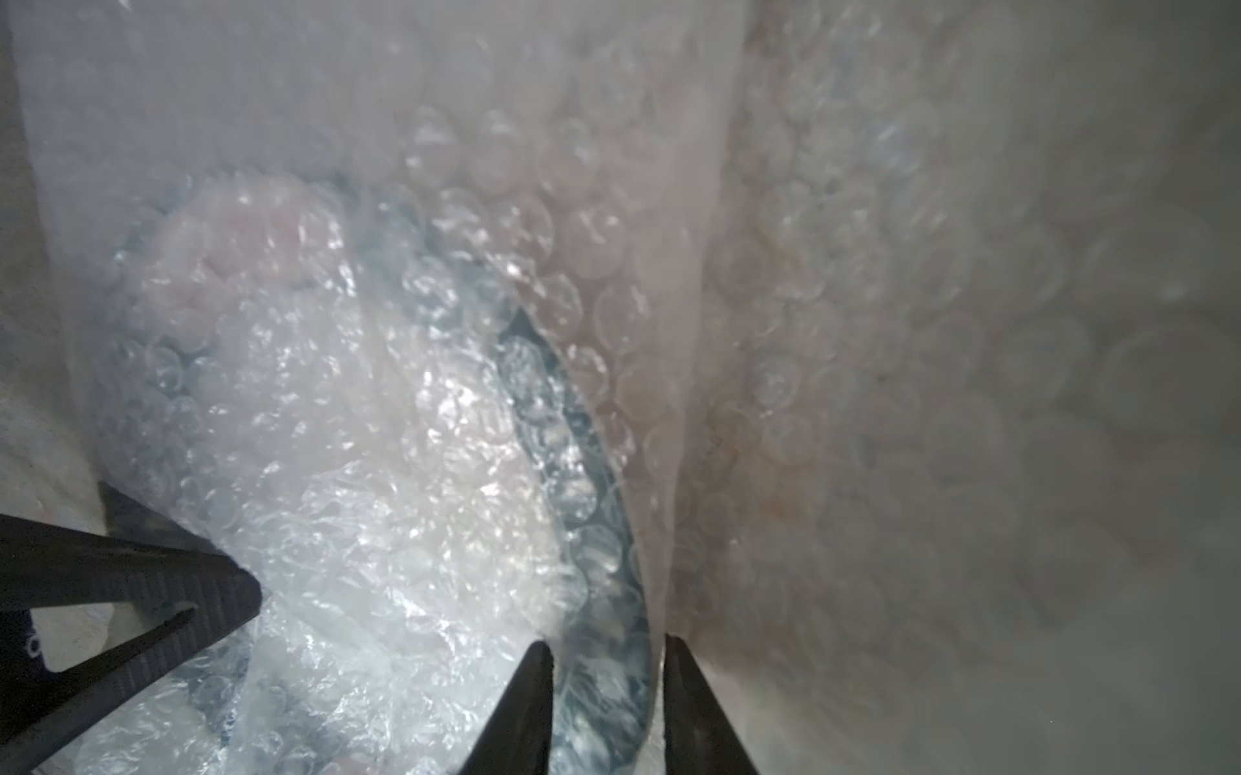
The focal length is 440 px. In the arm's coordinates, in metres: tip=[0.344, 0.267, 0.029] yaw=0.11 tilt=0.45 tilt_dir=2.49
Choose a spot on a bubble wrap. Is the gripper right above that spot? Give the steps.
Bubble wrap: pixel (355, 221)
Going straight down, the gripper lands at: (612, 642)
Error right in the picture ~ -0.045 m
Error up in the picture ~ 0.083 m
Picture right, in the arm's axes = (cos(yaw), sin(yaw)) = (cos(0.11), sin(0.11)) = (0.994, 0.110)
Picture up, in the arm's axes = (-sin(yaw), cos(yaw)) = (-0.110, 0.994)
Move = error right * picture right + error up * picture up = -0.045 * (0.994, 0.110) + 0.083 * (-0.110, 0.994) = (-0.054, 0.078) m
Goal = tip + move = (0.344, 0.267) + (-0.054, 0.078) = (0.290, 0.345) m
Length of the move = sqrt((-0.054)**2 + 0.078**2) = 0.095 m
Lined up (within 0.02 m)? 0.095 >= 0.02, so no
